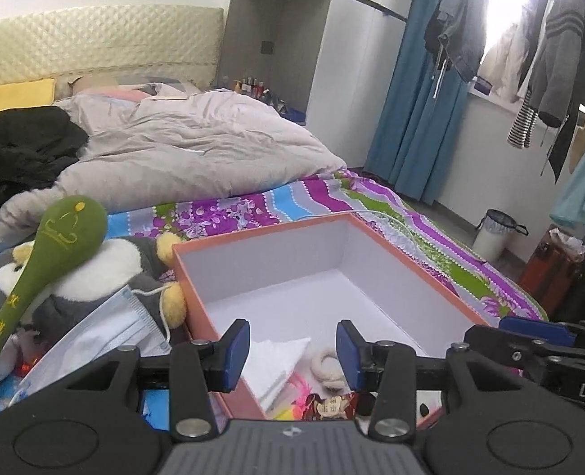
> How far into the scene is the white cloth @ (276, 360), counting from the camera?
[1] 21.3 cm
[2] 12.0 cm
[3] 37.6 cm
[3] 37.6 cm
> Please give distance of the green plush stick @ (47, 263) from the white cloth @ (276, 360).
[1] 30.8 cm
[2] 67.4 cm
[1] 30.8 cm
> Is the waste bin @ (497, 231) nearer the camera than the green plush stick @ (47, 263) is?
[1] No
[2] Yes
[1] No
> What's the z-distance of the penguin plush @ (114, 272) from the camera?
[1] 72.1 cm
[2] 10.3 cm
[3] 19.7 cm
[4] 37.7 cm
[4] 37.7 cm
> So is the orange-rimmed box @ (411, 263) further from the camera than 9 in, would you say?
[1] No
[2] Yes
[2] Yes
